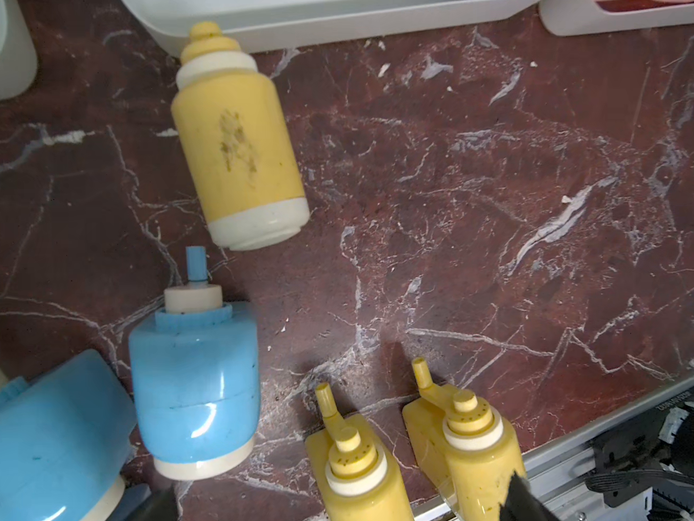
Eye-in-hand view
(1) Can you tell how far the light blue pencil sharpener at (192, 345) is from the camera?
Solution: 14.7 cm
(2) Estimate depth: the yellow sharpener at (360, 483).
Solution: 18.5 cm
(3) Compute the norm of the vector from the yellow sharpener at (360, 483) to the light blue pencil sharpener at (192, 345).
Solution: 10.9 cm
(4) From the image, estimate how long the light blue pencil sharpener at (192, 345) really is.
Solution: 11.6 cm
